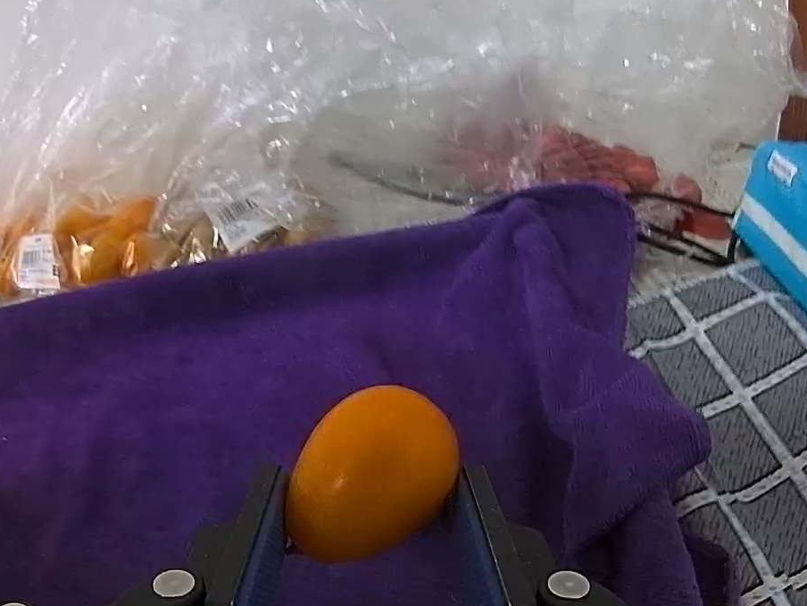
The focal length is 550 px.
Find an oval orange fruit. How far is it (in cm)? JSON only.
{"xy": [378, 467], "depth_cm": 10.4}
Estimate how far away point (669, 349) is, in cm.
20.8
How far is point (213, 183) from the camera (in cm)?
28.4
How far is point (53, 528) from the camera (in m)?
0.185
